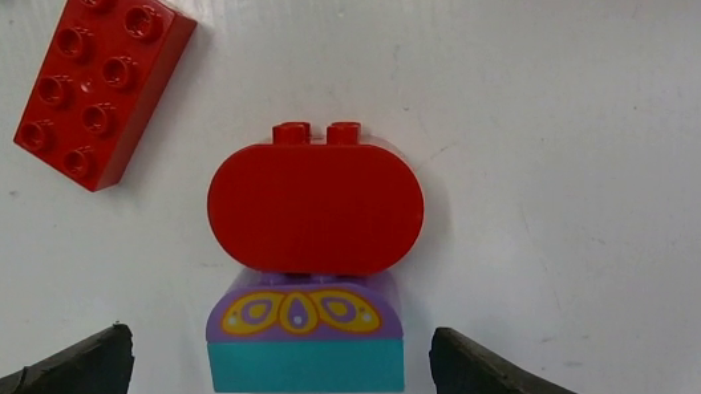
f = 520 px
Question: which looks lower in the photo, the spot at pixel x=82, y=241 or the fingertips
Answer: the fingertips

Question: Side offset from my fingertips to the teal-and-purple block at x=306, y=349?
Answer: 0.3 in to the right

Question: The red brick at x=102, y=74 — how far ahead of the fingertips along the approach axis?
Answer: 2.6 in

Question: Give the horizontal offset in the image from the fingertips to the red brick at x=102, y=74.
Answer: 2.1 in to the left

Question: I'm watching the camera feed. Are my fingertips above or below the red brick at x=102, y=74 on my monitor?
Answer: below

